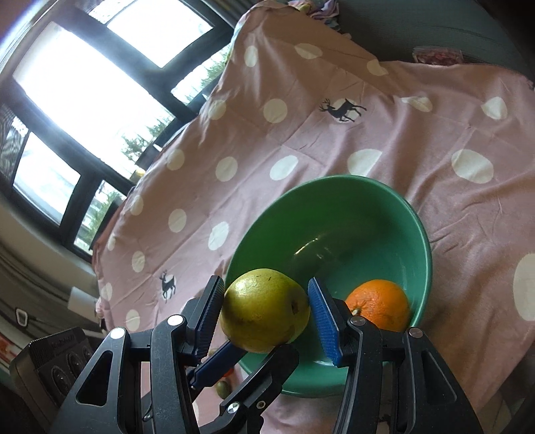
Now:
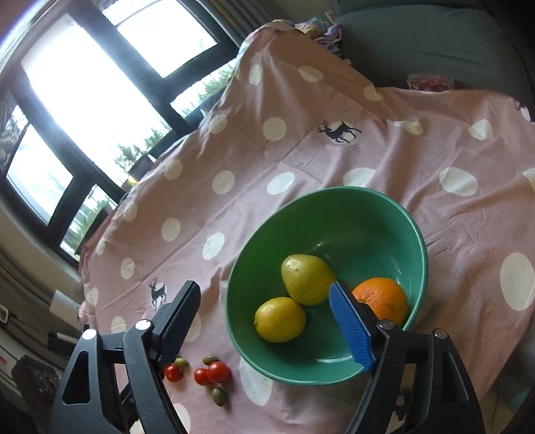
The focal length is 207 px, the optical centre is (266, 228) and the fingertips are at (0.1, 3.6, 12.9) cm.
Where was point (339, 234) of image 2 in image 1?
[340, 225]
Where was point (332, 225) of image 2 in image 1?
[333, 216]
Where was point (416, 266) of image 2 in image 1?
[420, 265]
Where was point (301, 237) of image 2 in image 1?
[301, 228]
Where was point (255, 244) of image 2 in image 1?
[254, 237]
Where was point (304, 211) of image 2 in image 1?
[302, 201]
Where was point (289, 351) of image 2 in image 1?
[286, 350]
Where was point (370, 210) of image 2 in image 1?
[371, 201]
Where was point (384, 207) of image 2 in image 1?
[384, 198]
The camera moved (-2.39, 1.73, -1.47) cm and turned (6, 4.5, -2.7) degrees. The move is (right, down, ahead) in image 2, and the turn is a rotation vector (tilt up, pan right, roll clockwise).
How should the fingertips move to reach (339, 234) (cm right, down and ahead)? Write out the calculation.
In image 1: (340, 225)
Lens distortion: small
Without the rotation = (340, 225) rotated by (-6, -4.5, 2.7) degrees = (322, 250)
Parallax in x = 322 - 339 = -17 px
Pixels from centre = 322 - 266 = 56 px
Depth = (focal length · move right - pixels from centre · move ahead) / parallax = (207 · (-2.39) - 56 · (-1.47)) / (-17) = (-494.73 - (-82.32)) / (-17) = -412.41 / (-17) = 24.3 cm
Right of the camera ≈ 9.0 cm
Down from the camera ≈ 0.7 cm
From the fingertips = (right, down, depth) - fingertips = (9.0, 0.7, 24.3) - (0.1, 3.6, 12.9) = (8.9, -2.9, 11.4) cm
Between the fingers? no
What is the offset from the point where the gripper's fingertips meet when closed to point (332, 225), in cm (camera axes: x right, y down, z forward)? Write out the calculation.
In image 1: (333, 216)
Lens distortion: small
Without the rotation = (333, 216) rotated by (-6, -4.5, 2.7) degrees = (315, 240)
Parallax in x = 315 - 332 = -17 px
Pixels from centre = 315 - 266 = 49 px
Depth = (focal length · move right - pixels from centre · move ahead) / parallax = (207 · (-2.39) - 49 · (-1.47)) / (-17) = (-494.73 - (-72.03)) / (-17) = -422.7 / (-17) = 24.9 cm
Right of the camera ≈ 8.3 cm
Down from the camera ≈ -0.3 cm
From the fingertips = (right, down, depth) - fingertips = (8.3, -0.3, 24.9) - (0.1, 3.6, 12.9) = (8.2, -3.9, 12.0) cm
Between the fingers? no
